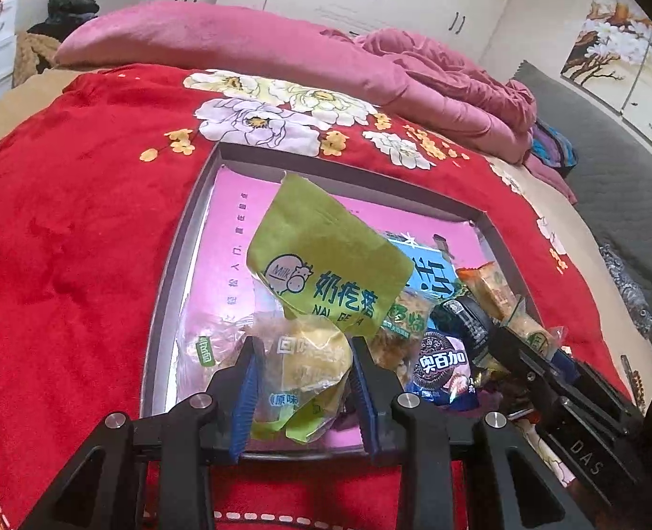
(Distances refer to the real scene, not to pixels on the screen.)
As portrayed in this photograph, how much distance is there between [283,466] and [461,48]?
306.7cm

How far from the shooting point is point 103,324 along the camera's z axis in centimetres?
12.6

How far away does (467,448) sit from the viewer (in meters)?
0.063

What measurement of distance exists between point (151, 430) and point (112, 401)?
72mm

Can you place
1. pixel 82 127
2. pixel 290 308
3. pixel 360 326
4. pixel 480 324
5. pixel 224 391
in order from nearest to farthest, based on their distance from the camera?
pixel 224 391 < pixel 290 308 < pixel 360 326 < pixel 480 324 < pixel 82 127

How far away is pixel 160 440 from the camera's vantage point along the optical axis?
6.0 centimetres

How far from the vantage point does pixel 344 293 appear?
112 millimetres

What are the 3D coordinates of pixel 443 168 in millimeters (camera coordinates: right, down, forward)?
(178, -144, 399)

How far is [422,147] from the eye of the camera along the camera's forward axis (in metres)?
0.421

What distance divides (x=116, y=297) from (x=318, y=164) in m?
0.196

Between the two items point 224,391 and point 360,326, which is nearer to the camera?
point 224,391

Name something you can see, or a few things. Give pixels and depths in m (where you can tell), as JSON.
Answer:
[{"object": "red flowered blanket", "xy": [53, 254]}, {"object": "Oreo pack", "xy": [442, 368], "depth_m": 0.158}, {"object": "green milk-curd snack packet", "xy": [328, 268], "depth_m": 0.104}, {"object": "shallow box", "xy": [172, 278], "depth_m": 0.141}]

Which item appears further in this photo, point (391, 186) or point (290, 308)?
point (391, 186)

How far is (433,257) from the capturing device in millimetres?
264

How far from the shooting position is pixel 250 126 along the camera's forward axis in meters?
0.296

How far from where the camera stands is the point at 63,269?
5.24 inches

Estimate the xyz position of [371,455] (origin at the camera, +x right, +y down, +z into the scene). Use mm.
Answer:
(13, 49, 64)

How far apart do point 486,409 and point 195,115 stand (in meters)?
0.399
